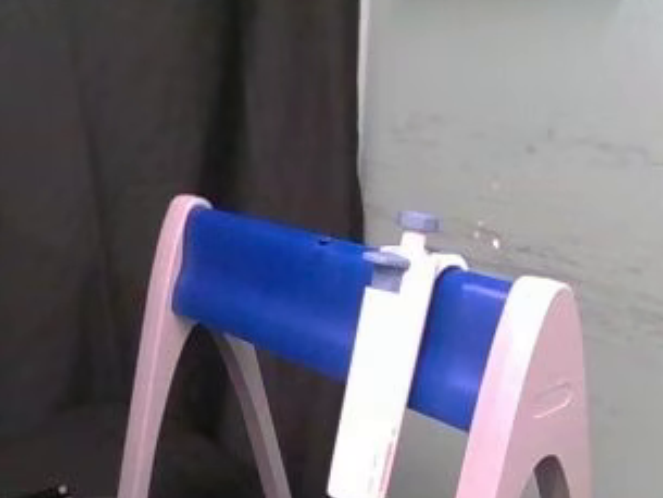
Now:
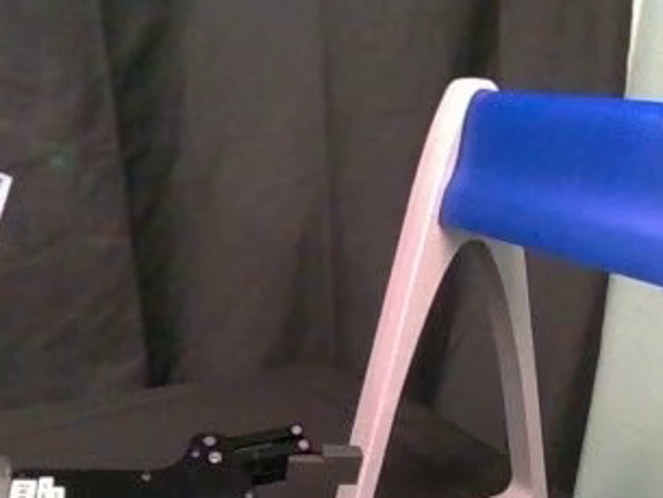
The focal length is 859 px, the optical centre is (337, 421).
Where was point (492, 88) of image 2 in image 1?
[205, 204]
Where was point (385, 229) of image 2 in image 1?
hidden
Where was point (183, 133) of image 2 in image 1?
out of view
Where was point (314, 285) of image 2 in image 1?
[97, 333]
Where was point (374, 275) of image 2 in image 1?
hidden
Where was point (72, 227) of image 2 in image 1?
out of view
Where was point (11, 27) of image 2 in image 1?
out of view
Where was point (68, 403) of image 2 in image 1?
out of view
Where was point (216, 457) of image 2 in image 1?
out of view
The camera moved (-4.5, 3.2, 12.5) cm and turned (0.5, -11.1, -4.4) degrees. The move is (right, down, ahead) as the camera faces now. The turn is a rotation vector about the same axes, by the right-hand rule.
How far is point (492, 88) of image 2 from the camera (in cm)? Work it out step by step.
In image 1: (205, 204)
Lens distortion: small
With the camera's turn undone = (205, 204) rotated by (-0.5, 11.1, 4.4) degrees = (389, 211)
Parallax in y = 211 - 88 = 123 px
Pixels from centre = 211 - 421 = -210 px
Depth = (focal length * move down - pixels from centre * move ahead) / parallax = (859 * 3.2 - (-210) * 12.5) / 123 = (2748.8 - (-2625)) / 123 = 5373.8 / 123 = 43.7 cm
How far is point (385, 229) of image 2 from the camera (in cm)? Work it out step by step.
In image 1: hidden, so can't triangulate
Depth by eye: about 83.2 cm
